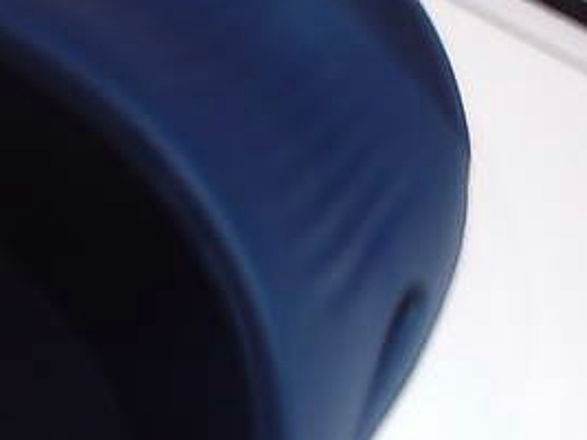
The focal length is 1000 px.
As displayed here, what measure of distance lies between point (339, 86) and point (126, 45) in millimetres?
47

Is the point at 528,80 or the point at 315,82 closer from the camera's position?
the point at 315,82

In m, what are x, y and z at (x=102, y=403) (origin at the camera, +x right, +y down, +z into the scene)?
(-0.031, 0.030, 0.160)

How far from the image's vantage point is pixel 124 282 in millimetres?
167

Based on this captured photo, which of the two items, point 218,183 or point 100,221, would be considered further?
point 100,221

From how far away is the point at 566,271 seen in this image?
0.775 ft

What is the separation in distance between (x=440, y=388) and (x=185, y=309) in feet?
0.216

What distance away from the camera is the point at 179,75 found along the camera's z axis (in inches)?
5.32

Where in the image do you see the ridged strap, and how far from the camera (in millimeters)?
(196, 221), 112 millimeters

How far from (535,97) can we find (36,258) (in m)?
0.152

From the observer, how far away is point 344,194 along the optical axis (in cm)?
15.0

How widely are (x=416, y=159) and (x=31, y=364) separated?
0.074 metres

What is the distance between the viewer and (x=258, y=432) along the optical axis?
11.3 centimetres

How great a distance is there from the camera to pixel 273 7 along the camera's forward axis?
0.173 m

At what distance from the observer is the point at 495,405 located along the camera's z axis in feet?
0.679

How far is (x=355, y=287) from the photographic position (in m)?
0.142

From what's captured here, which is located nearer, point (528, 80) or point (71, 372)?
point (71, 372)

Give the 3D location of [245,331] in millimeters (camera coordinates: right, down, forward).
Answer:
(-5, 12, 112)
